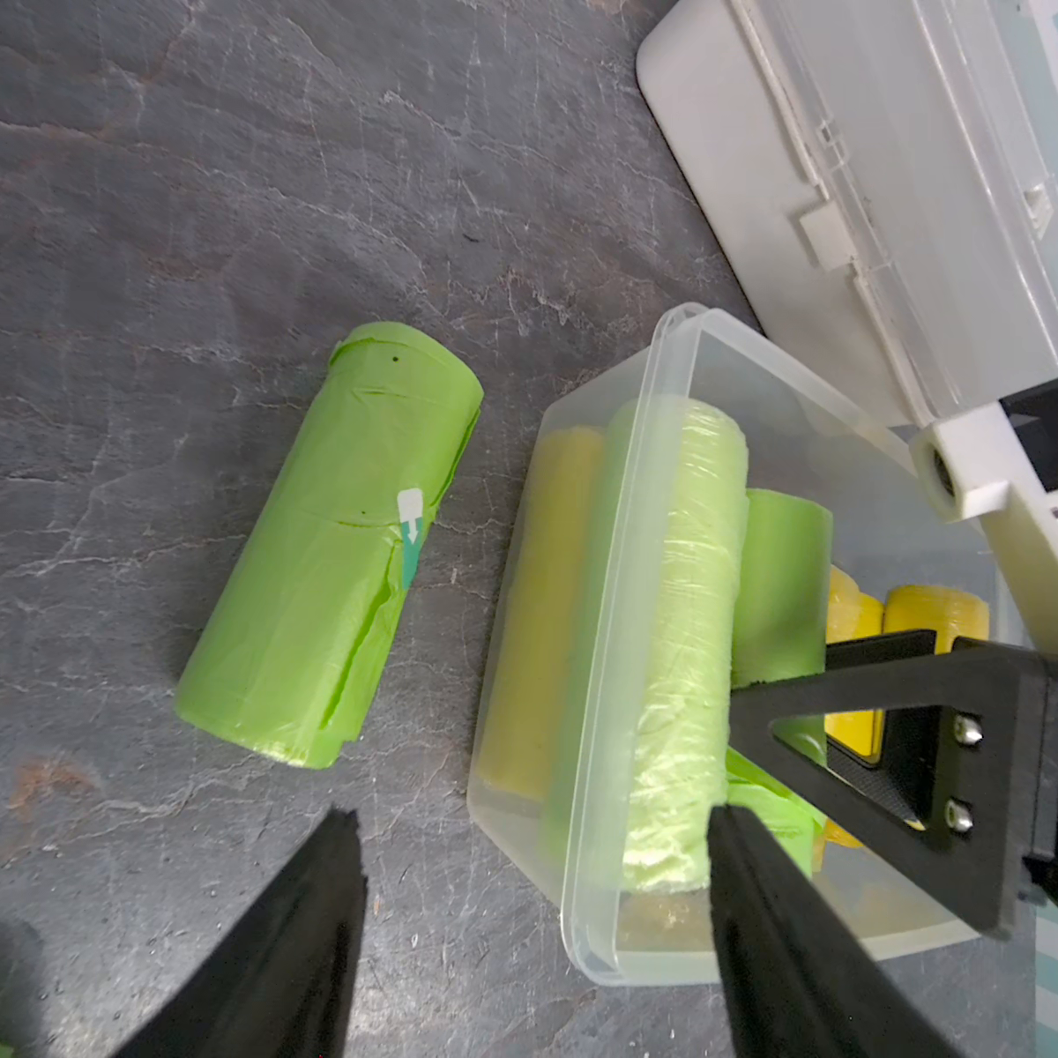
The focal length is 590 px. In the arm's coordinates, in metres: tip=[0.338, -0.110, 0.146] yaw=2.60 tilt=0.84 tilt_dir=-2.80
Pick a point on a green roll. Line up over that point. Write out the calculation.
Green roll: at (287, 659)
Where the gripper would land: (344, 744)
Offset right in the picture ≈ -0.018 m
Offset up in the picture ≈ 0.023 m
Picture right, in the arm's axes = (cos(yaw), sin(yaw)) = (cos(2.60), sin(2.60)) = (-0.857, 0.516)
Picture up, in the arm's axes = (-sin(yaw), cos(yaw)) = (-0.516, -0.857)
Move = offset right * picture right + offset up * picture up = -0.018 * (-0.857, 0.516) + 0.023 * (-0.516, -0.857) = (0.004, -0.029) m
Target = tip + move = (0.338, -0.110) + (0.004, -0.029) = (0.342, -0.139) m
Distance to move = sqrt(0.004^2 + (-0.029)^2) = 0.029 m
Already lined up (within 0.02 m)? 0.029 >= 0.02, so no
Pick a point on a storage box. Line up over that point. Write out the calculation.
Storage box: at (864, 126)
Where the gripper would land: (344, 744)
Offset right in the picture ≈ 0.208 m
Offset up in the picture ≈ 0.240 m
Picture right, in the arm's axes = (cos(yaw), sin(yaw)) = (cos(2.60), sin(2.60)) = (-0.857, 0.516)
Picture up, in the arm's axes = (-sin(yaw), cos(yaw)) = (-0.516, -0.857)
Move = offset right * picture right + offset up * picture up = 0.208 * (-0.857, 0.516) + 0.240 * (-0.516, -0.857) = (-0.302, -0.098) m
Target = tip + move = (0.338, -0.110) + (-0.302, -0.098) = (0.036, -0.208) m
Distance to move = sqrt((-0.302)^2 + (-0.098)^2) = 0.318 m
Already lined up (within 0.02 m)? 0.318 >= 0.02, so no
